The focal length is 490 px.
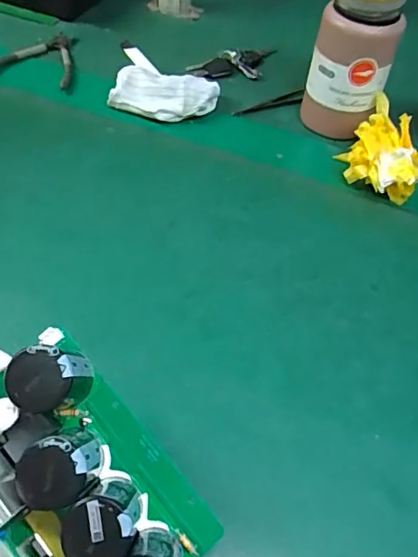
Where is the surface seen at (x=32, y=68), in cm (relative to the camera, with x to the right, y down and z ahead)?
(-22.9, -27.4, 64.1)

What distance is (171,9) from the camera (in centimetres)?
75.8

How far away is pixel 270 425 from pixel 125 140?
0.357 meters

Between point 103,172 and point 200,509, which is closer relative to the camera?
point 200,509

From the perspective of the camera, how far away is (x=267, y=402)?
384 mm

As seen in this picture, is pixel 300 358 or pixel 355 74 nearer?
pixel 300 358

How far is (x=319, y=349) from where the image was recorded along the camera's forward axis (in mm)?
417

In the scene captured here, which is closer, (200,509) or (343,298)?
(200,509)

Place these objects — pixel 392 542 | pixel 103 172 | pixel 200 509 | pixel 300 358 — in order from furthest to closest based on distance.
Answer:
pixel 103 172, pixel 300 358, pixel 392 542, pixel 200 509

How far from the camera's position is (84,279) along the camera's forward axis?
0.446 metres

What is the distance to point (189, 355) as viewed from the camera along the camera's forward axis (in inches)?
16.03

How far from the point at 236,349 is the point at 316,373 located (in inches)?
2.68

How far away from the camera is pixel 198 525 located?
287 mm

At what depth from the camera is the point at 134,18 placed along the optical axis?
770 mm

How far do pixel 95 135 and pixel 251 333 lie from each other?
0.990ft

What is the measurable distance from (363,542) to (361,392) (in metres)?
0.109

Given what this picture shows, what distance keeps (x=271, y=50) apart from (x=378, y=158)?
311mm

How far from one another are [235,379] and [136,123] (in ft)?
1.127

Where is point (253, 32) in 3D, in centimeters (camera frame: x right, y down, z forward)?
(6.9, -37.8, 75.2)

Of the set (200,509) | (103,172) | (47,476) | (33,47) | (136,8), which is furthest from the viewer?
(136,8)

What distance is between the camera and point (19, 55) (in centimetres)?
64.8

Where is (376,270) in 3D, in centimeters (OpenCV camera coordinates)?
(16.1, -0.8, 47.1)

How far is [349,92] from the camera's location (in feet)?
1.807
